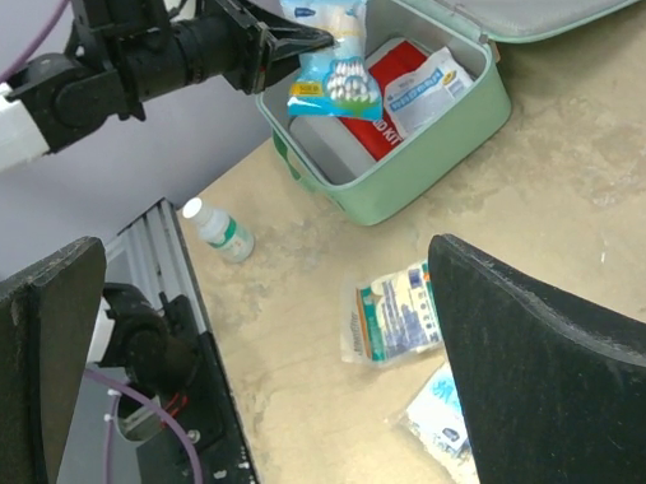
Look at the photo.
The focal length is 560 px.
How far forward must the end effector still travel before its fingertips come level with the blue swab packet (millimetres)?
352 mm.
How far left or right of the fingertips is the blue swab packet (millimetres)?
58 mm right.
